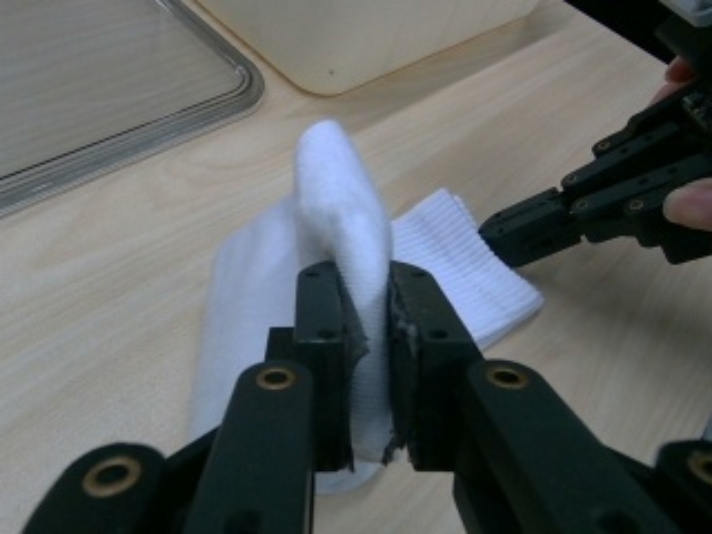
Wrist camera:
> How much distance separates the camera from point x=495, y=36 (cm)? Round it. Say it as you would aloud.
forty centimetres
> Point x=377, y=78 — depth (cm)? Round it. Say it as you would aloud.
thirty-two centimetres
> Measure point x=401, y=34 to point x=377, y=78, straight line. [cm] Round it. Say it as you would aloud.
three centimetres
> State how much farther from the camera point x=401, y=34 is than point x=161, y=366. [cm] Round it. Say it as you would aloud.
twelve centimetres
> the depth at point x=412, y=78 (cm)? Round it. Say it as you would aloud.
thirty-three centimetres
